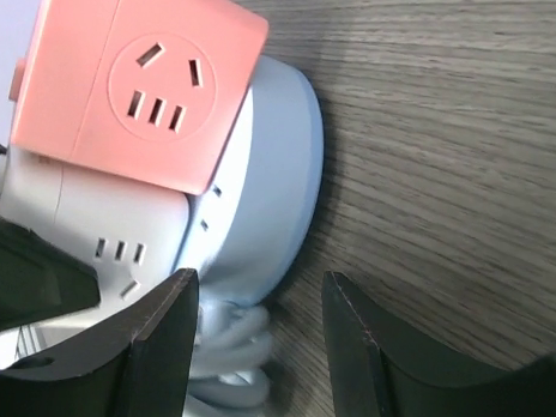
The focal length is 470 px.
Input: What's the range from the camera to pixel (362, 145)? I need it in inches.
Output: 6.0
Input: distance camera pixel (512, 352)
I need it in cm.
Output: 10.8
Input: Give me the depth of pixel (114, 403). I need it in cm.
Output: 6.8
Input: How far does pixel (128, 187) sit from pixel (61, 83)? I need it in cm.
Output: 3.7
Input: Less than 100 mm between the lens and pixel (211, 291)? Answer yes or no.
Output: No
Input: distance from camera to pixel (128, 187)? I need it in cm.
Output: 14.5
